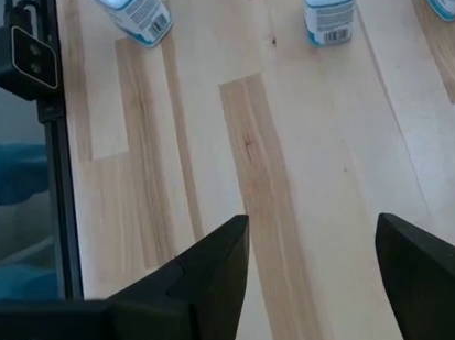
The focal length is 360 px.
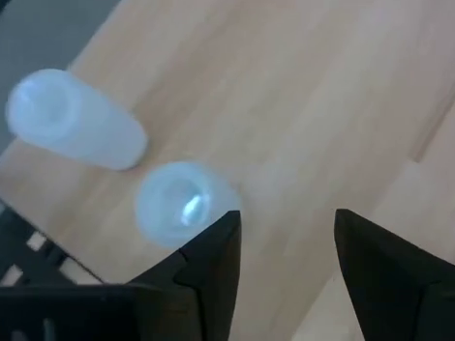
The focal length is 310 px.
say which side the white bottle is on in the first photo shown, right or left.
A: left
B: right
B: right
